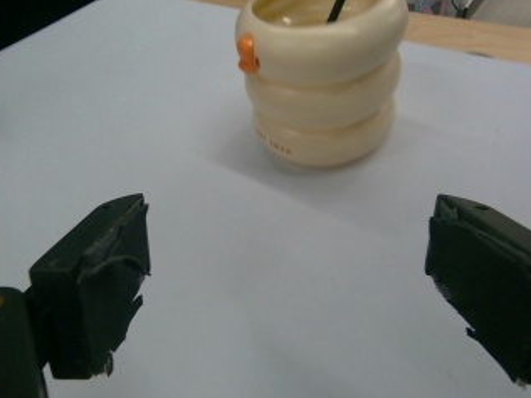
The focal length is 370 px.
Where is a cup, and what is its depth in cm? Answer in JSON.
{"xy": [323, 81], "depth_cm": 20.0}
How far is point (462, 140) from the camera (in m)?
0.250
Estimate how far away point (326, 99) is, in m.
0.210
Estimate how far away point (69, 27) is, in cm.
52.5
